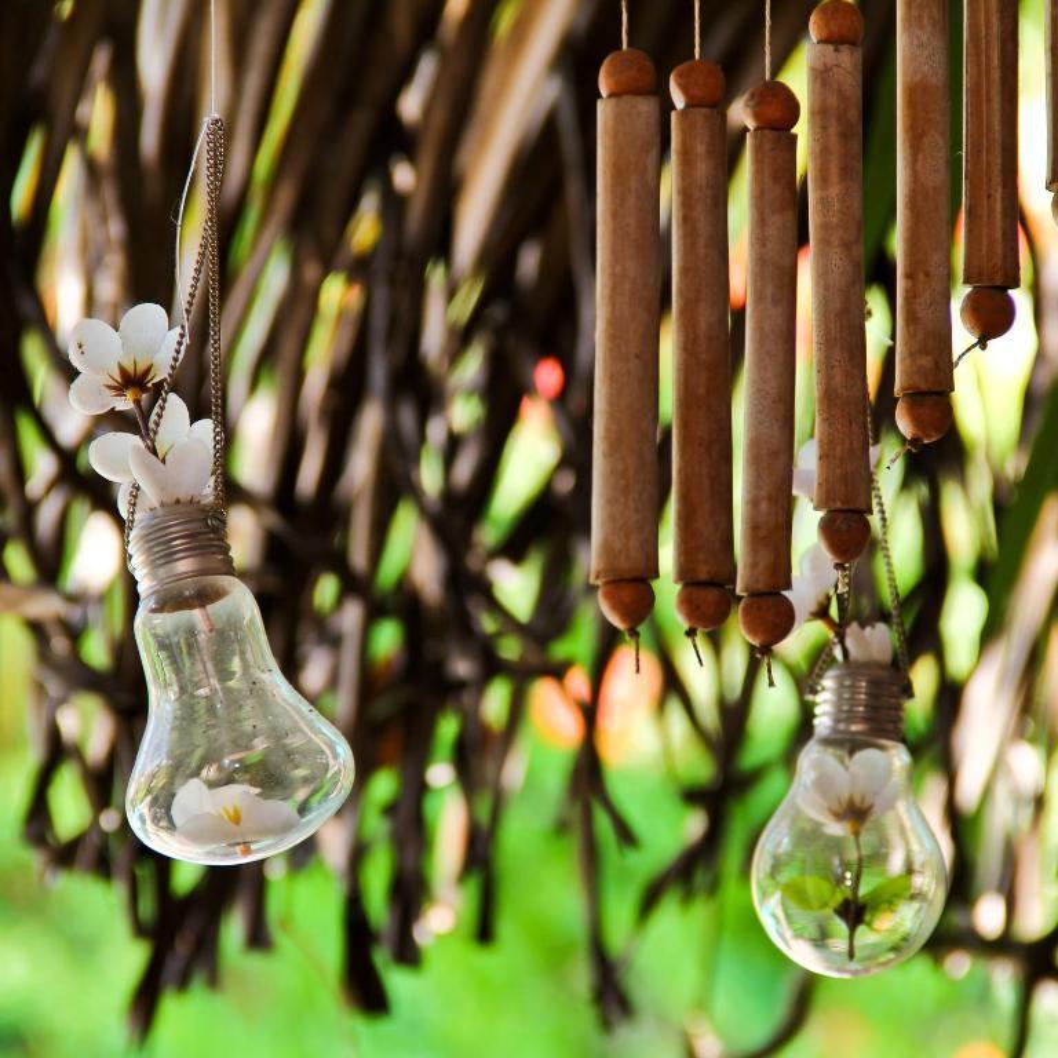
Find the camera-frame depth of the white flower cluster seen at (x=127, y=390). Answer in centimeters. 80 centimeters
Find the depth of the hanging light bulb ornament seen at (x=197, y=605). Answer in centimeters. 79 centimeters
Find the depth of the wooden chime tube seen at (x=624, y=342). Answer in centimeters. 74 centimeters
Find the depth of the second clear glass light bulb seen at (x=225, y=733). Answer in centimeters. 77 centimeters
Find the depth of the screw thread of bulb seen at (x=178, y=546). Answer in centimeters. 78 centimeters
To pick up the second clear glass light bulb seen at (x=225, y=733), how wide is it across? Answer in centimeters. 5 centimeters
